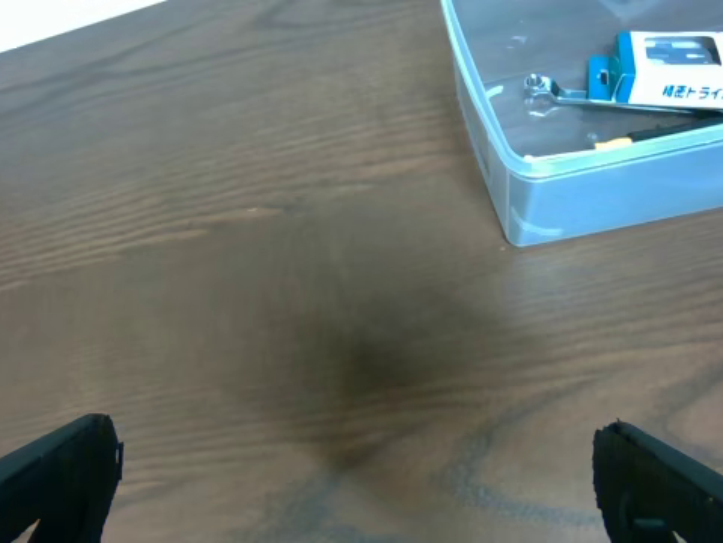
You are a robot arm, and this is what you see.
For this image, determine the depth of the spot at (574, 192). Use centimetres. 26.7 cm
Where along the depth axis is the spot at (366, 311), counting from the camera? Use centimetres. 33.3 cm
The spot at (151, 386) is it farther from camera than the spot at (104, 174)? No
